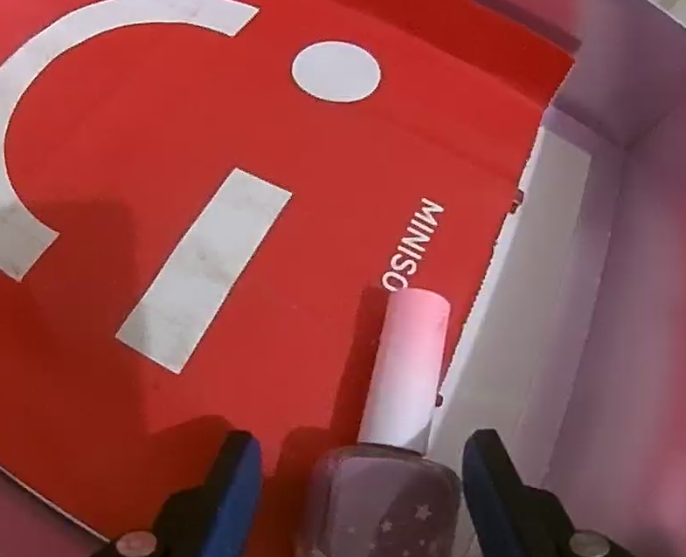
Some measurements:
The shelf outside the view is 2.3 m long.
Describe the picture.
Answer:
A small bottle with a tall pale cap sits between two gripper fingers, over a red and white printed sheet inside a pinkish-purple container.
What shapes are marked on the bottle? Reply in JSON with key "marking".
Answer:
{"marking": "stars"}
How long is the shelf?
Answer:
2.3 m
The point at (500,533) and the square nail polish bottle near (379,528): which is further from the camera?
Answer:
the square nail polish bottle near (379,528)
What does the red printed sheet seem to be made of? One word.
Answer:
Paper
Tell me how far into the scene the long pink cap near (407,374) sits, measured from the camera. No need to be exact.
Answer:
~128 mm
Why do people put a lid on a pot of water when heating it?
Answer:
A lid traps heat, so the water boils sooner.
